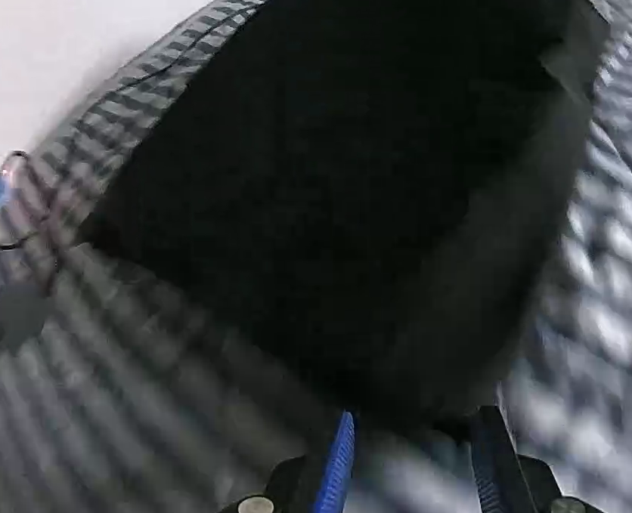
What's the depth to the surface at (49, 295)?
It's about 267 mm away.
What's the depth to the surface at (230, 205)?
It's about 205 mm away.
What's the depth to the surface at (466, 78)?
It's about 194 mm away.
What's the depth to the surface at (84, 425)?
It's about 196 mm away.
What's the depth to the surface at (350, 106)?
It's about 208 mm away.
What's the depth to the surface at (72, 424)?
It's about 199 mm away.
